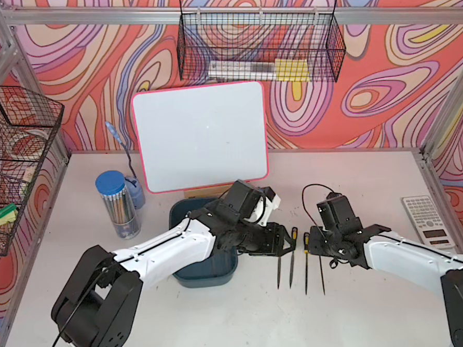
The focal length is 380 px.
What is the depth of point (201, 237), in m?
0.612
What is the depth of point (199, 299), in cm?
93.3
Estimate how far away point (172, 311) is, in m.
0.913
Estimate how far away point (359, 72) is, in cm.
104.6
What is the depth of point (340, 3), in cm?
91.9
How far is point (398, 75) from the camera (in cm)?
106.4
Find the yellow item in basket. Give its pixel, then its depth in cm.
(283, 67), 92.3 cm
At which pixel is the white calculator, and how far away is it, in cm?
(422, 210), 106.4 cm
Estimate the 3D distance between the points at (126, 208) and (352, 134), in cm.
73.5
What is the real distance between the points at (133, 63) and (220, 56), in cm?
23.7
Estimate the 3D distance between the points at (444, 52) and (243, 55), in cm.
53.4
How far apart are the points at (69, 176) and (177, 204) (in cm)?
41.0
